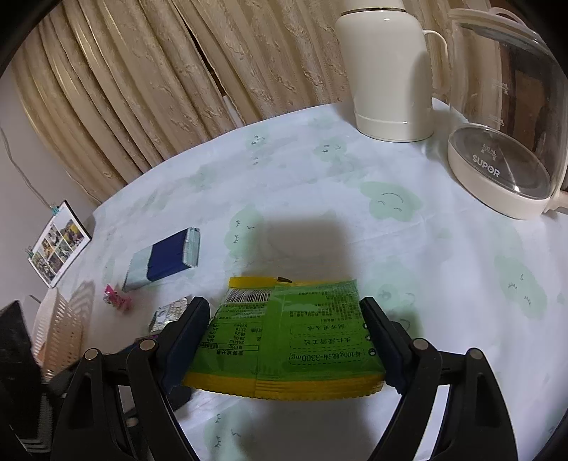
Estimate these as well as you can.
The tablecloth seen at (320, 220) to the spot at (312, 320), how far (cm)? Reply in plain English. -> Measured point to point, the tablecloth seen at (320, 220) and the spot at (312, 320) are 12 cm apart.
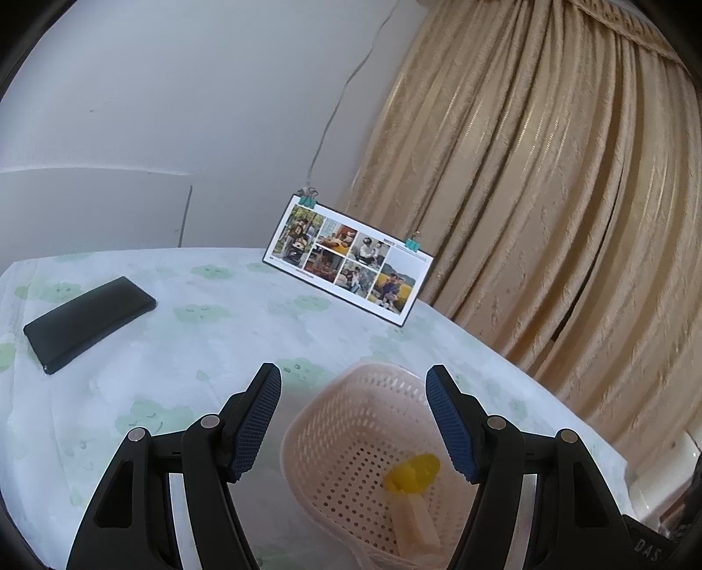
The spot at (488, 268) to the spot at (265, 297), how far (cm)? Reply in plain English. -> Measured point to point, the spot at (488, 268) and the spot at (265, 297) are 75 cm apart.
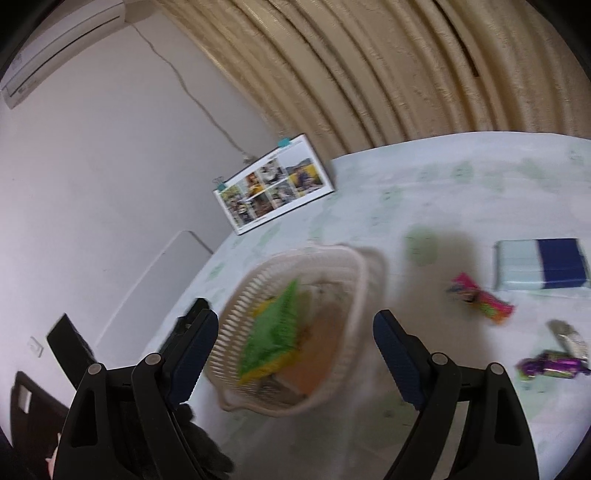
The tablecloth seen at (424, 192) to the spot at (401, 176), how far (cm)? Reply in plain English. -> Measured point to point, the tablecloth seen at (424, 192) and the spot at (401, 176) are 8 cm apart.
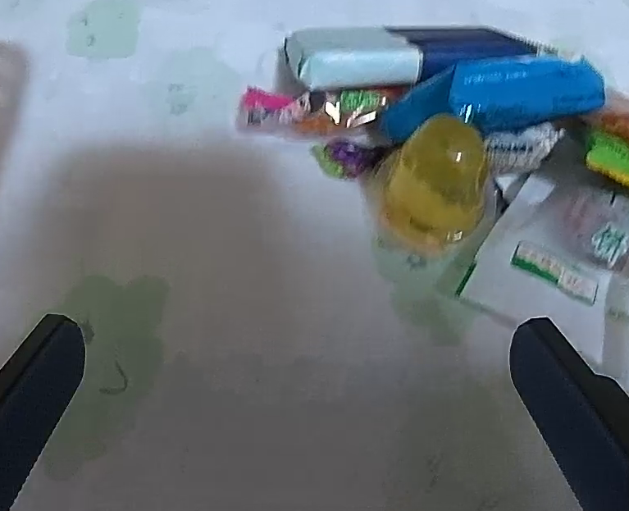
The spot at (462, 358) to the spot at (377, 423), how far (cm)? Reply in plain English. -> Measured point to point, the spot at (462, 358) and the spot at (377, 423) are 3 cm apart.
